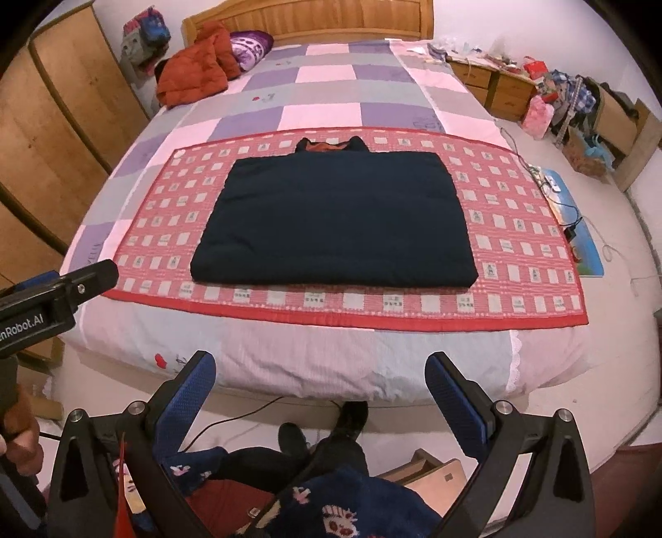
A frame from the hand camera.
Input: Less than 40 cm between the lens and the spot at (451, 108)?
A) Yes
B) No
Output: B
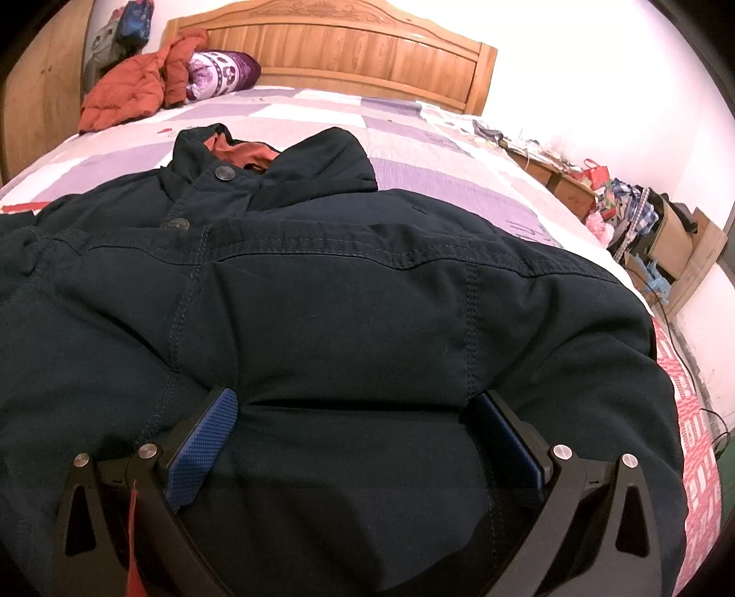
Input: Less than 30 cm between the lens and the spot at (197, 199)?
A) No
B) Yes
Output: B
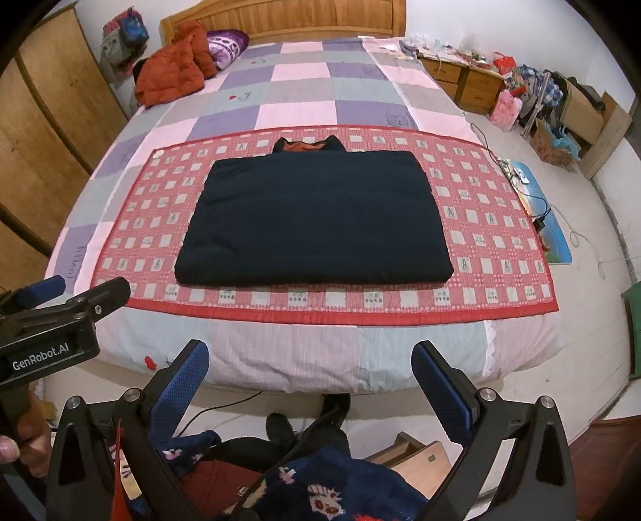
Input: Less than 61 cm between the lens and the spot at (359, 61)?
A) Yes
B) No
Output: B
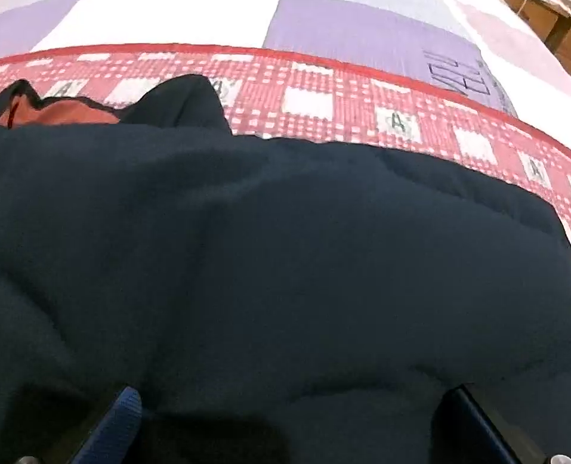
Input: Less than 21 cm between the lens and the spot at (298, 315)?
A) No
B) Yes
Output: B
